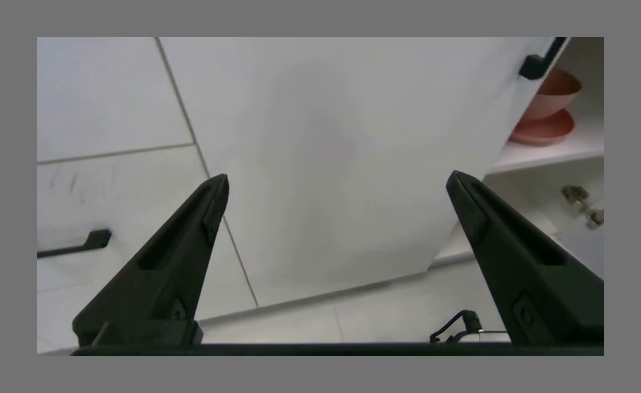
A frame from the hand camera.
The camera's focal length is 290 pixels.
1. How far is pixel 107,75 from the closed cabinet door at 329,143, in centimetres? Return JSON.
{"value_cm": 19}
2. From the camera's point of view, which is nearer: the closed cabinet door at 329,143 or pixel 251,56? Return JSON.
{"value": "pixel 251,56"}
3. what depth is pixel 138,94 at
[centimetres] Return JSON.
{"value_cm": 23}
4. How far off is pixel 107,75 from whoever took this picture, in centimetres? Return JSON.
{"value_cm": 22}
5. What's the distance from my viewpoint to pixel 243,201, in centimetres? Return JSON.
{"value_cm": 35}
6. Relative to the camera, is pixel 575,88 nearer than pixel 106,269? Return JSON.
{"value": false}
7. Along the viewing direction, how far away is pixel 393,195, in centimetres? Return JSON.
{"value_cm": 40}
